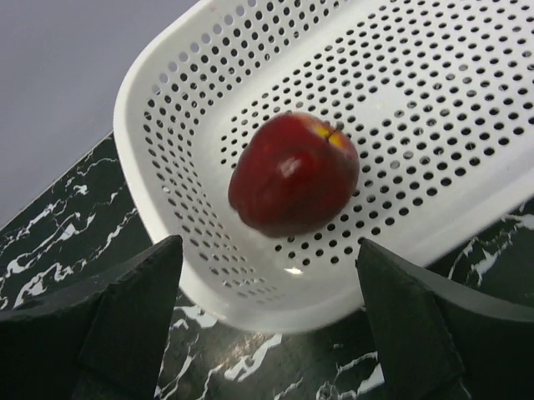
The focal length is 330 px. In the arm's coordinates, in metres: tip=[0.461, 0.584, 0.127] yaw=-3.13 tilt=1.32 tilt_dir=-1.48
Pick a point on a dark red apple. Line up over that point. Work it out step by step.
Dark red apple: pixel (294, 173)
Where the gripper would land: (308, 282)
Offset right in the image: about 0.009 m, ignoring height (the point only appears left of the landing spot because of the viewpoint)
Offset up in the image: about 0.052 m
Image right, in the arm's axes = (cos(yaw), sin(yaw)) = (cos(-3.13), sin(-3.13)) = (-1.000, -0.012)
Image up, in the arm's axes = (-sin(yaw), cos(yaw)) = (0.012, -1.000)
Move = offset right * image right + offset up * image up = 0.009 * (-1.000, -0.012) + 0.052 * (0.012, -1.000) = (-0.008, -0.052) m
Target = tip + move = (0.461, 0.584) + (-0.008, -0.052) = (0.453, 0.532) m
Length of the move = sqrt((-0.008)^2 + (-0.052)^2) = 0.053 m
Lined up to begin with (within 0.02 m)? 0.053 >= 0.02, so no
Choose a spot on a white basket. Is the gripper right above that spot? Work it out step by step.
White basket: pixel (434, 100)
Where the gripper would land: (308, 282)
Offset right in the image: about 0.106 m
Offset up in the image: about 0.129 m
Image right, in the arm's axes = (cos(yaw), sin(yaw)) = (cos(-3.13), sin(-3.13)) = (-1.000, -0.012)
Image up, in the arm's axes = (-sin(yaw), cos(yaw)) = (0.012, -1.000)
Move = offset right * image right + offset up * image up = 0.106 * (-1.000, -0.012) + 0.129 * (0.012, -1.000) = (-0.104, -0.130) m
Target = tip + move = (0.461, 0.584) + (-0.104, -0.130) = (0.357, 0.454) m
Length of the move = sqrt((-0.104)^2 + (-0.130)^2) = 0.166 m
Lined up (within 0.02 m)? 0.166 >= 0.02, so no
